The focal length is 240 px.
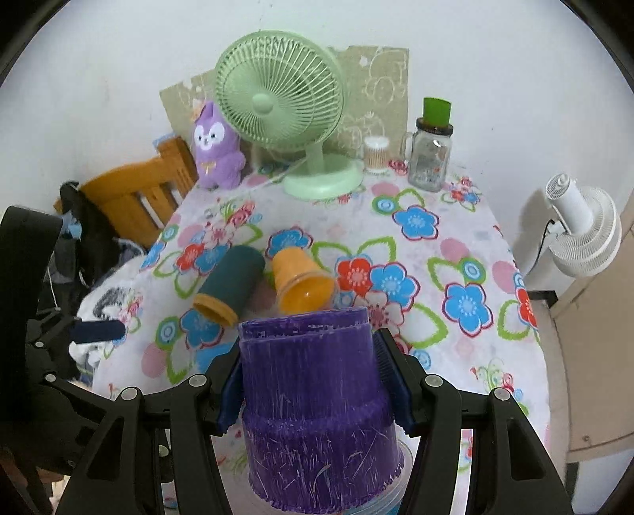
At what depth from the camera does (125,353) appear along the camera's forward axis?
11.83 inches

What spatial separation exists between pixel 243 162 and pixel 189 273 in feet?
0.945

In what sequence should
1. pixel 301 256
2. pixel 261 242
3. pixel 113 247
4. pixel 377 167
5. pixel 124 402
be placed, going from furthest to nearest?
pixel 113 247
pixel 377 167
pixel 261 242
pixel 301 256
pixel 124 402

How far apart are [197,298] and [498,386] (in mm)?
398

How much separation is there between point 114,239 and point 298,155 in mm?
878

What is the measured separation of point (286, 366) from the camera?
72mm

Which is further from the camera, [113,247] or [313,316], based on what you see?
[113,247]

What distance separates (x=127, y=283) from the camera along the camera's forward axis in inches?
21.77

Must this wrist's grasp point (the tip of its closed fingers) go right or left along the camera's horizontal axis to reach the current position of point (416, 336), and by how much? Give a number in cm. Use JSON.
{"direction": "right", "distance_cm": 12.3}

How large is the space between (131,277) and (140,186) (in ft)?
0.966

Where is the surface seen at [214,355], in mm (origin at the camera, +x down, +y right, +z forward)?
(88, -105, 228)

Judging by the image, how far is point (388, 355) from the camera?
90 mm

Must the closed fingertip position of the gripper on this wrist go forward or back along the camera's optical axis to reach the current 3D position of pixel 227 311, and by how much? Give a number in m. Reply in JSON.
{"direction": "forward", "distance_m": 0.154}

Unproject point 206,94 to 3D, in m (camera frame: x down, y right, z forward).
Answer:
(-0.425, -0.262, 0.431)

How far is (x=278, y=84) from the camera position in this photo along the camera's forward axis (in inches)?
9.90

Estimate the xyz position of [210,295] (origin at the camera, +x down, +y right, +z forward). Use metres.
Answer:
(0.030, -0.129, 0.281)

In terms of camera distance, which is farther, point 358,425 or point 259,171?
point 259,171

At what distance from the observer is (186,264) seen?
15.91 inches

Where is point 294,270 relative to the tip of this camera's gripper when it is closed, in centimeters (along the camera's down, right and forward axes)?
(-3.7, -2.4, 14.6)

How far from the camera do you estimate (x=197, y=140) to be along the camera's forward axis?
0.462 metres

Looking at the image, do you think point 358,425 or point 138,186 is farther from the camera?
point 138,186

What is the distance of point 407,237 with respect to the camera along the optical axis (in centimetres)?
37.4

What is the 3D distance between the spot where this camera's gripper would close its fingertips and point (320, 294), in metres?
0.180

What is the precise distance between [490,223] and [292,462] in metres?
0.487

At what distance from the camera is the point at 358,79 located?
39.4 cm

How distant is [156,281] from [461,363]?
506 millimetres

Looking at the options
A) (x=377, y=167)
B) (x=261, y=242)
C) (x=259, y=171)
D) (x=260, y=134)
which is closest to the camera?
(x=260, y=134)
